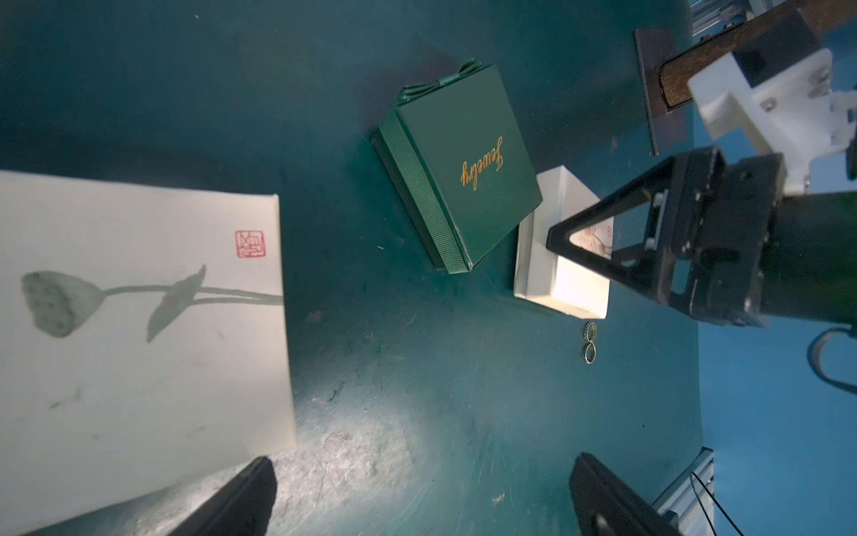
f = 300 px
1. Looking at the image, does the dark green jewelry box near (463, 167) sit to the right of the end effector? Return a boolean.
True
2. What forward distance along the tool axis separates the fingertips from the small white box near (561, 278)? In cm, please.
12.1 cm
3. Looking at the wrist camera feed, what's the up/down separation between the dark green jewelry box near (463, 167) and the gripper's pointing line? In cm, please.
Up 6.8 cm
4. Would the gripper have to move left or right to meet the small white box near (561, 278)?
Right
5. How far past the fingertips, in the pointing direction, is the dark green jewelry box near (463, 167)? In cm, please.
10.7 cm
